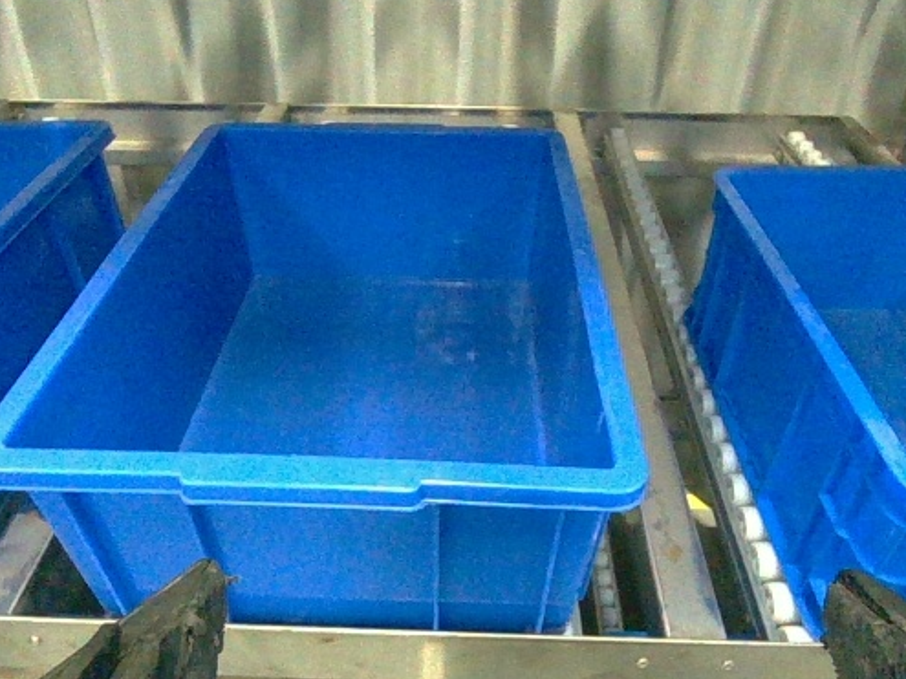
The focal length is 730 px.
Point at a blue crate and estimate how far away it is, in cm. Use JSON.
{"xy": [334, 379], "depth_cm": 69.0}
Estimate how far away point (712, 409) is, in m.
0.641
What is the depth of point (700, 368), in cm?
67.7
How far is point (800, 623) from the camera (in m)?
0.473
